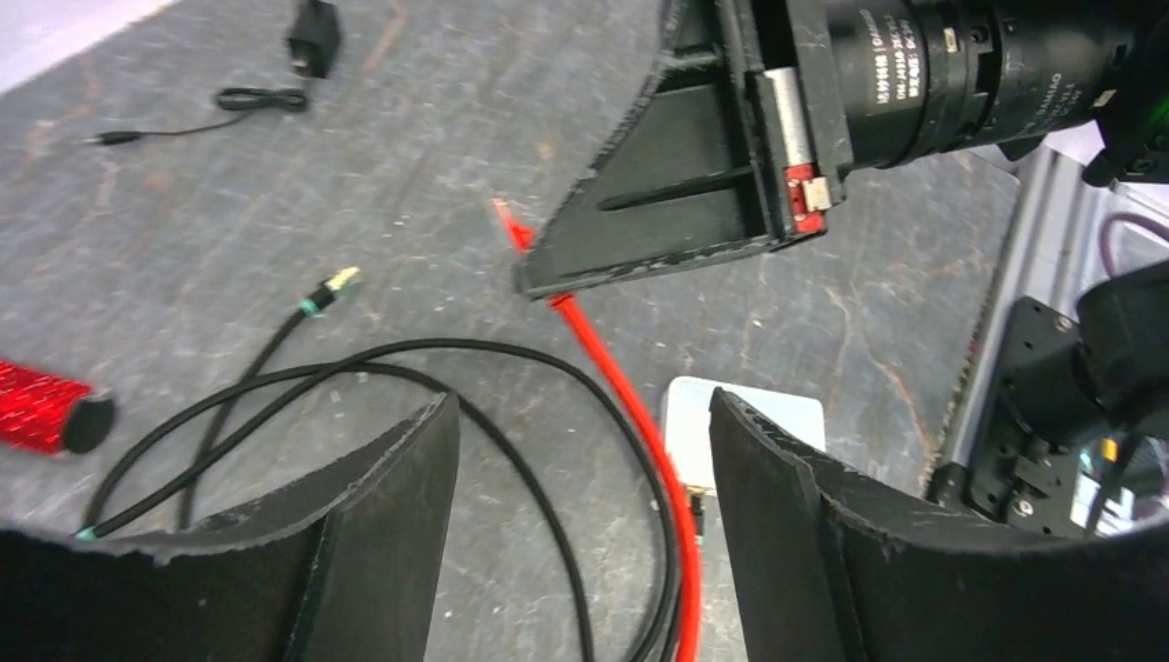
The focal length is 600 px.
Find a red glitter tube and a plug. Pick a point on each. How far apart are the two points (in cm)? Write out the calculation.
Red glitter tube: pixel (54, 410), depth ≈ 30.8 cm
Plug: pixel (314, 35), depth ≈ 46.3 cm
Difference in the image plane ≈ 28.0 cm
Depth difference = 46.3 − 30.8 = 15.5 cm
Total distance = √(difference in the image plane² + depth difference²) = √(28.0² + 15.5²) = 32.0 cm
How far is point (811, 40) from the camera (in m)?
0.167
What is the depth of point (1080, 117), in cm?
20.0
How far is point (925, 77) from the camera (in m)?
0.179
